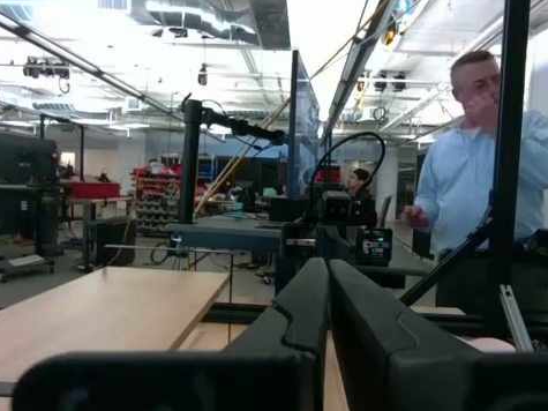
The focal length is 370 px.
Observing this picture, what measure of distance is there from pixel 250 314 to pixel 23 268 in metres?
3.183

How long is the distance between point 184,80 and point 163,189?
1361 mm

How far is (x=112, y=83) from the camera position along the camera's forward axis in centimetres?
425.0

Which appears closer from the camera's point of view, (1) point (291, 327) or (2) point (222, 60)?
(1) point (291, 327)

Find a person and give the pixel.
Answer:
(481, 171)

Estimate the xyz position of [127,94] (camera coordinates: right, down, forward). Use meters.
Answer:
(-1.647, -1.256, 4.304)

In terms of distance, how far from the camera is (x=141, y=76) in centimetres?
428.5

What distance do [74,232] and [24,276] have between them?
0.774 metres

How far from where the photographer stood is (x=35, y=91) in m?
4.356

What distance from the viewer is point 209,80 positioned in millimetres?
4251

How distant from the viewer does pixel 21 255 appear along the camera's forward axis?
10.863 ft

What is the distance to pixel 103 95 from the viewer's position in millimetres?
4390

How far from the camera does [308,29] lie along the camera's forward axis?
3.252 metres

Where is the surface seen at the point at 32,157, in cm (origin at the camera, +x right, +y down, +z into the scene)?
(-218.4, -43.4, 348.9)

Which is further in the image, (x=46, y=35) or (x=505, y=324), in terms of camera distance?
(x=46, y=35)

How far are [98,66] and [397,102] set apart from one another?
3341mm

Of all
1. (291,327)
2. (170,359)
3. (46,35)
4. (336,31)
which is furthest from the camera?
(46,35)

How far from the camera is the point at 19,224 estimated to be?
11.254 ft
